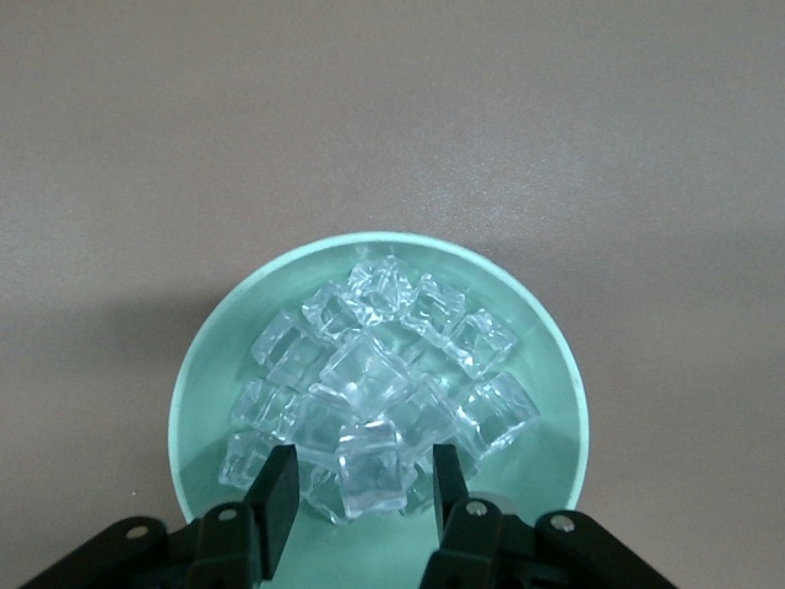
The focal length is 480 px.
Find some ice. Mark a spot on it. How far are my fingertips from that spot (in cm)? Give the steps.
Where the fingertips would meet: at (364, 469), depth ≈ 16.4 cm
Ice: at (369, 460), depth ≈ 16.7 cm
Forward = object depth - fingertip depth = 16.7 - 16.4 = 0.3 cm
Right of the fingertips ≈ 0.2 cm
Down from the fingertips ≈ -0.2 cm
Total distance = √(forward² + right² + down²) = √(0.3² + 0.2² + (-0.2)²) = 0.4 cm
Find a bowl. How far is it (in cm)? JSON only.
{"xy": [383, 549], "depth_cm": 17.8}
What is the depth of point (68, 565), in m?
0.10
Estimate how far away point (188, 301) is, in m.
0.20
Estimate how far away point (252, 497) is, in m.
0.12
